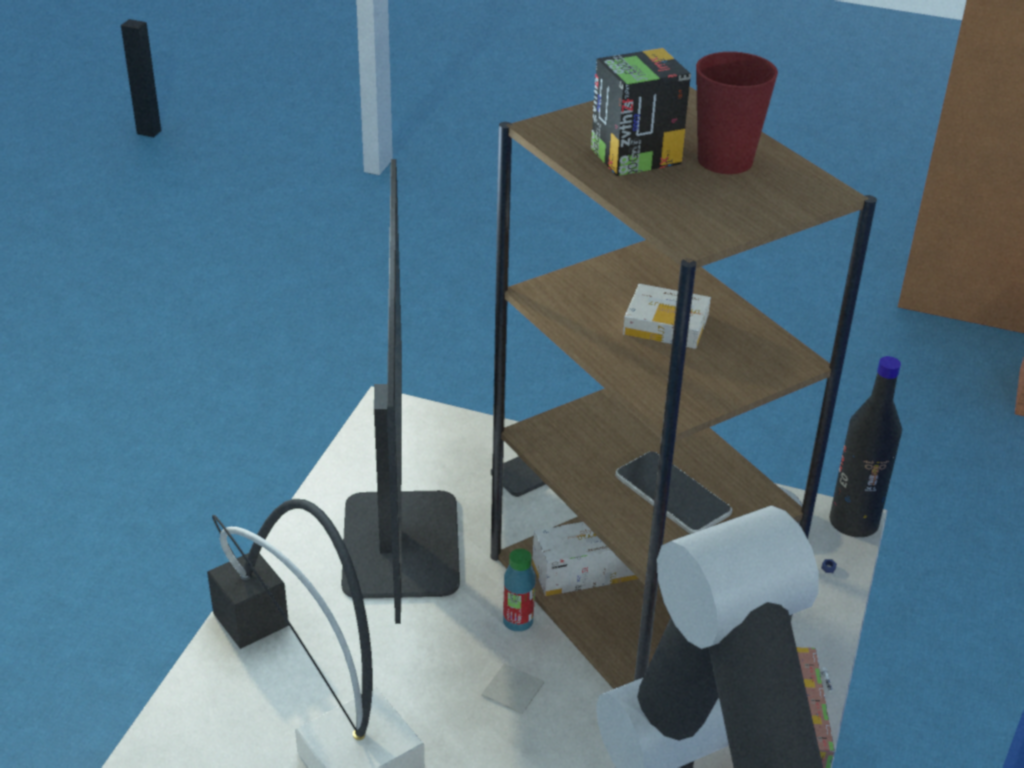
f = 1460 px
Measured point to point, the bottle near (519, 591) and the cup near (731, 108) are 0.74 m apart.
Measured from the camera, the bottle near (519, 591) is 1.98 m away.
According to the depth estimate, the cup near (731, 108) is 1.57 m from the camera.
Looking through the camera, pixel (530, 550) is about 2.14 m away.
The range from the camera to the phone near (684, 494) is 1.89 m.
